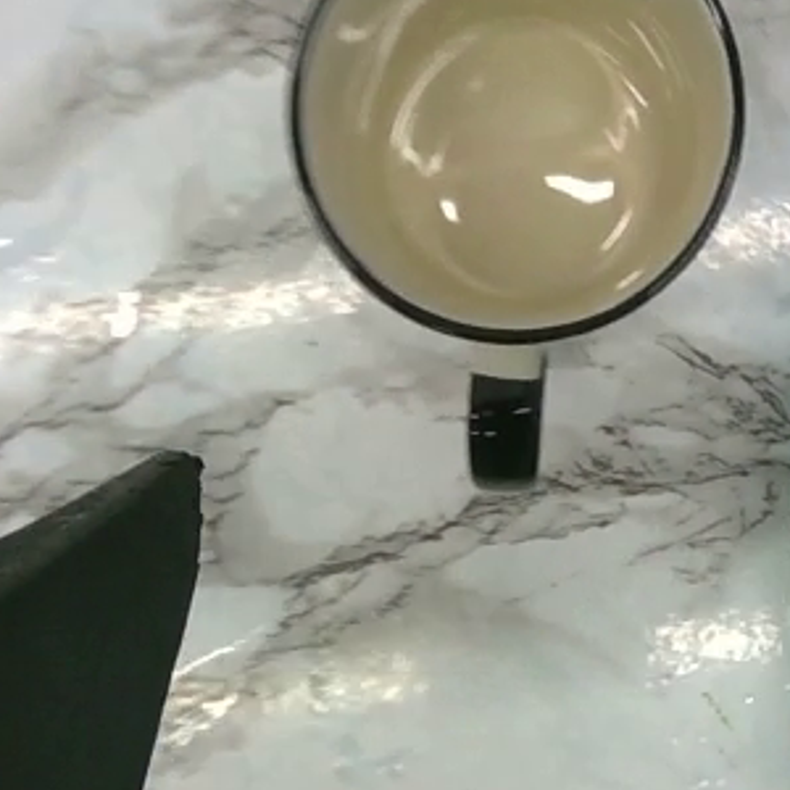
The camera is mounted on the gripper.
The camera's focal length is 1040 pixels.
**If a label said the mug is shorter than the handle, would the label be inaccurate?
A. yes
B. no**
A. yes

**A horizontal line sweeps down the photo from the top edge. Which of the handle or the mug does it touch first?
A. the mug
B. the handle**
A. the mug

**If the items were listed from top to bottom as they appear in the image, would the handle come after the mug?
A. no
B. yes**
B. yes

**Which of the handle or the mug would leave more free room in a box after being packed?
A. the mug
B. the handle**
B. the handle

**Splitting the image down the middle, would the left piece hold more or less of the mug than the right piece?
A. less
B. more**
A. less

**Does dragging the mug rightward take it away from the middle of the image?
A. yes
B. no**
A. yes

